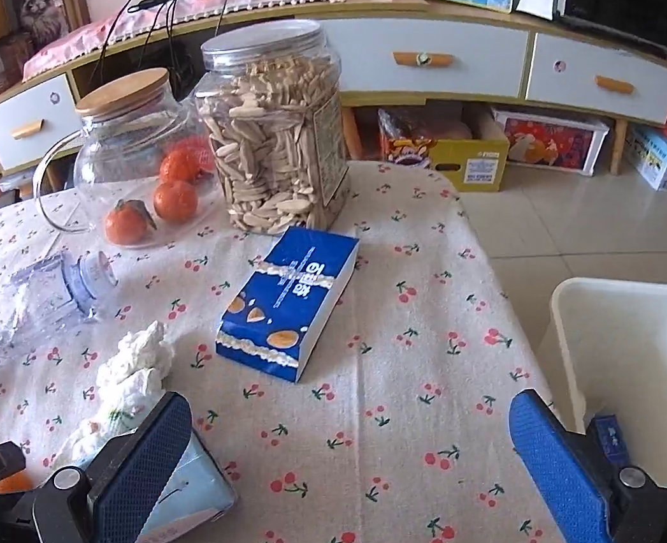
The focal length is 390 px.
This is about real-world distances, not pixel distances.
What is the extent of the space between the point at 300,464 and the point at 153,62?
3.023 feet

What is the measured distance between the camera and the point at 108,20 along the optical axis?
68.1 centimetres

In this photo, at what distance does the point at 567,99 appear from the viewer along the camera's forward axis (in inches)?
29.72

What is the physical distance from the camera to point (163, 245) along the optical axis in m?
0.309

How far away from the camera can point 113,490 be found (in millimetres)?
64

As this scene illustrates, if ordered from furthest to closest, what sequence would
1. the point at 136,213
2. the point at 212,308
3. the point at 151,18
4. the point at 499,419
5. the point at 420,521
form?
the point at 151,18 > the point at 136,213 > the point at 212,308 > the point at 499,419 > the point at 420,521

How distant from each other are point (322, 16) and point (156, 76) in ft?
1.766

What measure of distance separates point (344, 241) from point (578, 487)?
0.220m

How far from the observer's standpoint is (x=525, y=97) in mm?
768

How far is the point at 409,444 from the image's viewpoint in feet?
0.617

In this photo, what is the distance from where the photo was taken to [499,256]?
725 millimetres

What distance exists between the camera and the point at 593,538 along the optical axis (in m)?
0.051

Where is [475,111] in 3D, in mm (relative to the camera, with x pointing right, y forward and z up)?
(374, 943, 432)

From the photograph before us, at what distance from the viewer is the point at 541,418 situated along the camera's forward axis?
0.087 meters

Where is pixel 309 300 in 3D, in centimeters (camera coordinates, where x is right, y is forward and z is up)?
(-1.5, 23.5, -1.7)

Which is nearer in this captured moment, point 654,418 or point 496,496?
point 496,496

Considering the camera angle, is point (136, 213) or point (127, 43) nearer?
point (136, 213)

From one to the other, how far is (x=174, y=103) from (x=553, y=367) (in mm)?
389

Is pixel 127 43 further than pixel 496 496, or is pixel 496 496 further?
pixel 127 43

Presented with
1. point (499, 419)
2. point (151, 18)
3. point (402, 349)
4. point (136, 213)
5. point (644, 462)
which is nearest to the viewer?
point (499, 419)

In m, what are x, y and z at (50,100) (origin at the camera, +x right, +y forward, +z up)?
(-0.702, 0.715, 0.427)

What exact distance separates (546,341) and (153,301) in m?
0.331

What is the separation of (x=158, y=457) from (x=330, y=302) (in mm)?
167
